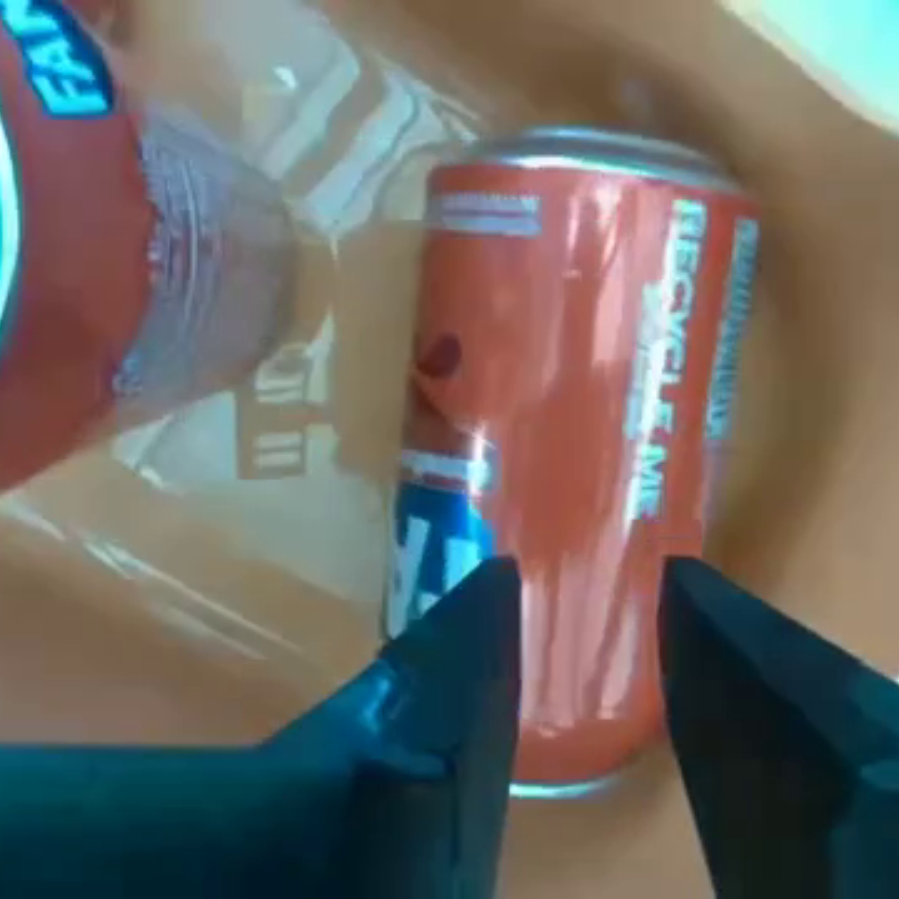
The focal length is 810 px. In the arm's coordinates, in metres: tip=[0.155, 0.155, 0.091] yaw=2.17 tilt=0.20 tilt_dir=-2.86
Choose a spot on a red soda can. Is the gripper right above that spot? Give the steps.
Red soda can: pixel (573, 475)
Where the gripper would land: (542, 551)
Offset right in the picture ~ 0.005 m
Offset up in the picture ~ 0.012 m
Picture right, in the arm's axes = (cos(yaw), sin(yaw)) = (cos(2.17), sin(2.17)) = (-0.564, 0.826)
Picture up, in the arm's axes = (-sin(yaw), cos(yaw)) = (-0.826, -0.564)
Move = offset right * picture right + offset up * picture up = 0.005 * (-0.564, 0.826) + 0.012 * (-0.826, -0.564) = (-0.013, -0.003) m
Target = tip + move = (0.155, 0.155) + (-0.013, -0.003) = (0.142, 0.152) m
Distance to move = sqrt((-0.013)**2 + (-0.003)**2) = 0.013 m
Lined up (within 0.02 m)? 0.013 < 0.02, so yes
